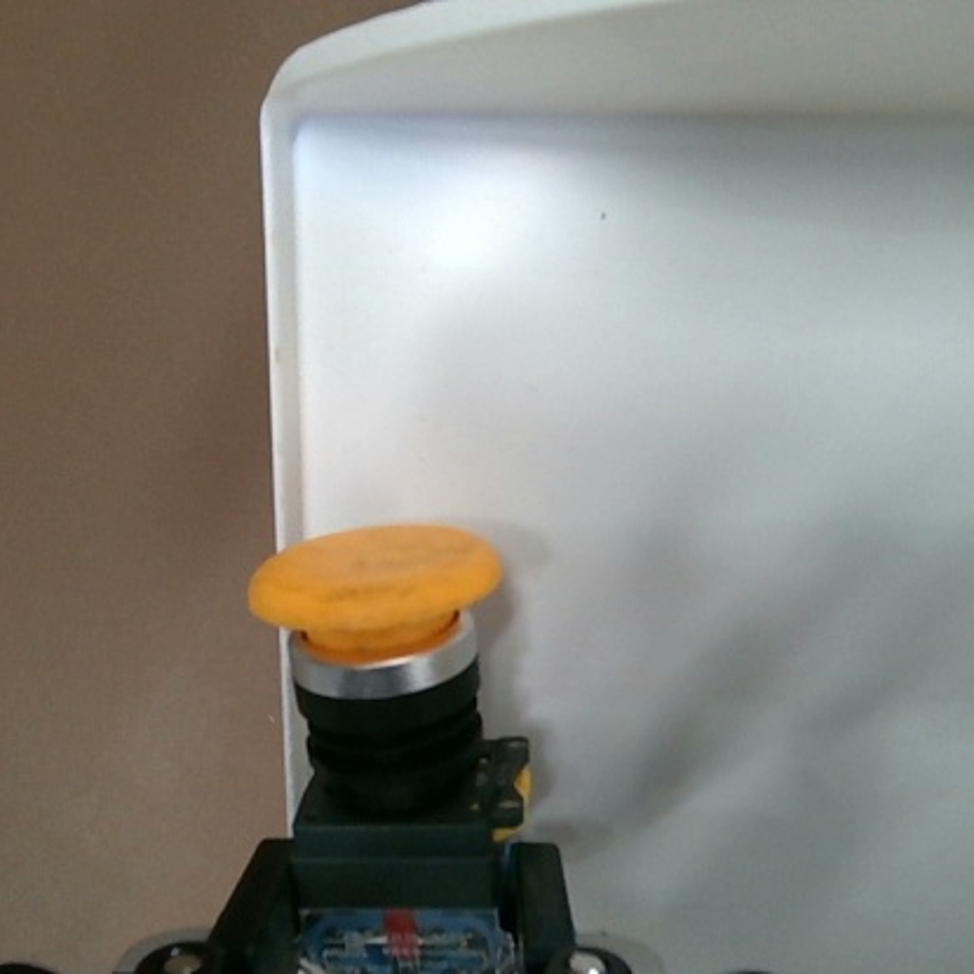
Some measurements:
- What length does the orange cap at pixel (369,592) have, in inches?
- 1.5 in
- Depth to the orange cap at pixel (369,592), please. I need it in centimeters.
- 13.3 cm
